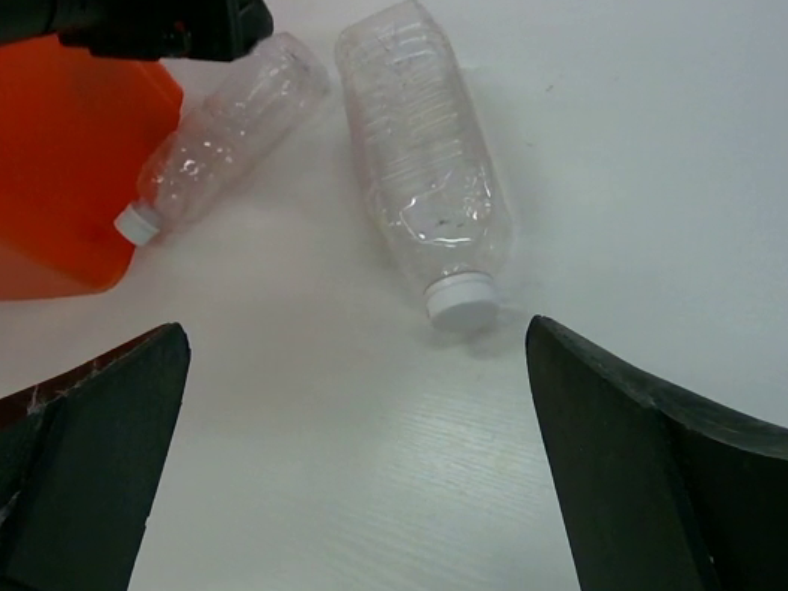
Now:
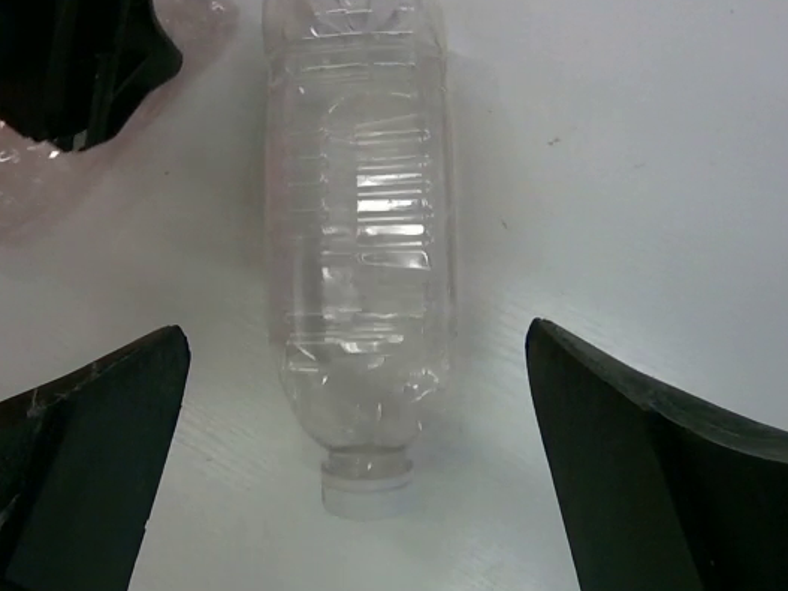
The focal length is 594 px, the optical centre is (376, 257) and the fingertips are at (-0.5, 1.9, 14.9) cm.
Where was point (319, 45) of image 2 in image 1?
[369, 54]
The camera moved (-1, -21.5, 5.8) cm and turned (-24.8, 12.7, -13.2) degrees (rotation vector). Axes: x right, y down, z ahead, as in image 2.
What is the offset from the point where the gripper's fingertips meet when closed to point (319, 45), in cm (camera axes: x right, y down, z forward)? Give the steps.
Same point in image 1: (369, 54)
Lens distortion: small
With the camera's turn undone = (369, 54) rotated by (24.8, -12.7, 13.2) degrees = (310, -330)
Disparity in y = -330 − 45 = -375 px
Pixels from centre = -330 − 257 = -587 px
Depth = (focal length × move down − pixels from centre × move ahead) ÷ disparity = (594 × (-21.5) − (-587) × 5.8) ÷ (-375) = (-12771 − (-3404.6)) ÷ (-375) = -9366.4 ÷ (-375) = 25.0 cm
Right of the camera = (x − centre x) × depth ÷ focal length = (319 − 376) × 25.0 ÷ 594 = -2.4 cm
Down from the camera = (y − centre y) × depth ÷ focal length = (45 − 257) × 25.0 ÷ 594 = -8.9 cm
Offset = (right, down, depth) − fingertips = (-2.4, -8.9, 25.0) − (-0.5, 1.9, 14.9) = (-1.9, -10.8, 10.1) cm
If I closed now, would that point be between the fingertips? no
